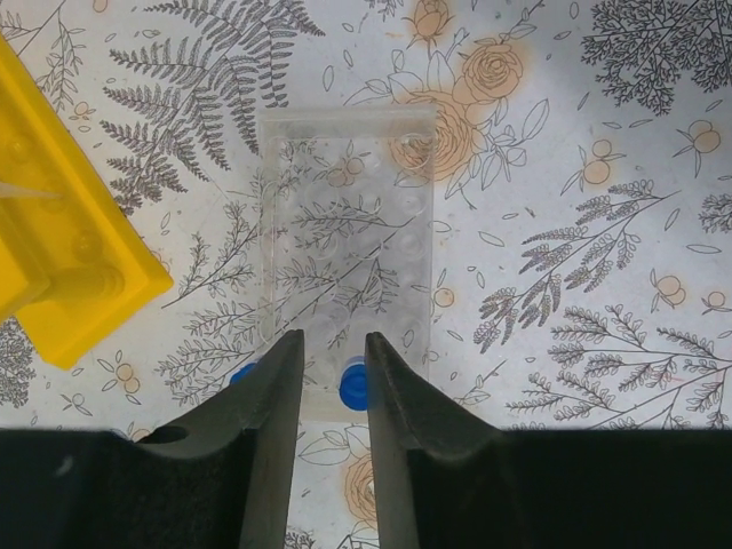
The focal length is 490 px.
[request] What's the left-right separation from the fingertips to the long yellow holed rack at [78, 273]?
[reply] left: 111 mm
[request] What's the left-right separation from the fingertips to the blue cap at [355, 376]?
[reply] right: 6 mm
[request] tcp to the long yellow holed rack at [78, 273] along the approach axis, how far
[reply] 55 mm
